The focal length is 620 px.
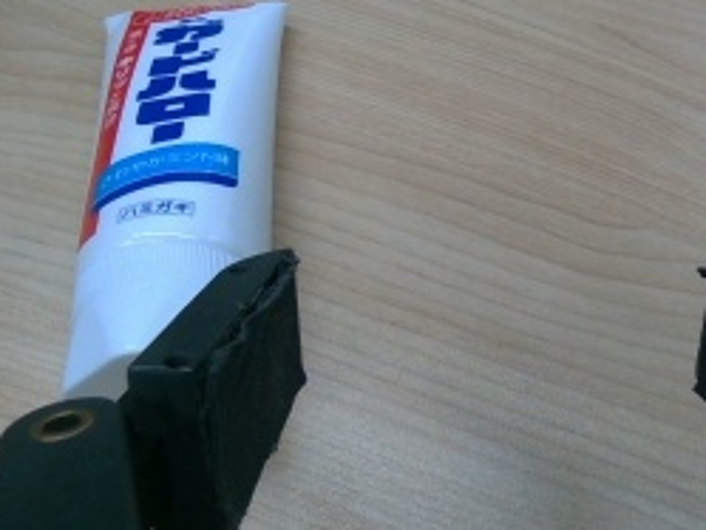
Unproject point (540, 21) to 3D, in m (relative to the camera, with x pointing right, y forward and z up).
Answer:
(0.072, 0.228, 0.094)

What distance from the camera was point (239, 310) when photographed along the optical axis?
82 mm

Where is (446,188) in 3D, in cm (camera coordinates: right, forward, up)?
(2.8, 18.2, 2.3)

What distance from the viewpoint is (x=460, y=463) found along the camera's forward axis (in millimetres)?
136

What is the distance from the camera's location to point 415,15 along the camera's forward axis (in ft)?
0.762

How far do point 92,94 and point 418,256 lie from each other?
0.122 m

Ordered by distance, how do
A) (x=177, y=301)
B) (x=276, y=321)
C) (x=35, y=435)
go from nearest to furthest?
1. (x=35, y=435)
2. (x=276, y=321)
3. (x=177, y=301)

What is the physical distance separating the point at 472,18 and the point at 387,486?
17.5 centimetres

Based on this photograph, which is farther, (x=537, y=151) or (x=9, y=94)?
(x=9, y=94)

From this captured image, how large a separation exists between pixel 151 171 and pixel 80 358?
44 mm

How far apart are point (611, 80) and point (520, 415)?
0.432 ft

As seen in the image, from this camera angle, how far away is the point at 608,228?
0.559 ft

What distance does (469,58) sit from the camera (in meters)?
0.216

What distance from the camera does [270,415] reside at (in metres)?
0.090

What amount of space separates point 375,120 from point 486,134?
3.6 centimetres

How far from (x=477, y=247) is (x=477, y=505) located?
2.71 inches

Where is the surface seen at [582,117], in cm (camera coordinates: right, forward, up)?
(7.7, 19.7, 5.0)

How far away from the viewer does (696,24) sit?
0.224 meters

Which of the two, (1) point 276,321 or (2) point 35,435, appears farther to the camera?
(1) point 276,321

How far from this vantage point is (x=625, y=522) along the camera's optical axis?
126 millimetres

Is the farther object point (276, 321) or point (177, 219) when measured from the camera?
point (177, 219)

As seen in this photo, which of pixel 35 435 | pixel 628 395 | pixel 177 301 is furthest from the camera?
pixel 628 395

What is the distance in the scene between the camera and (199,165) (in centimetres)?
14.4
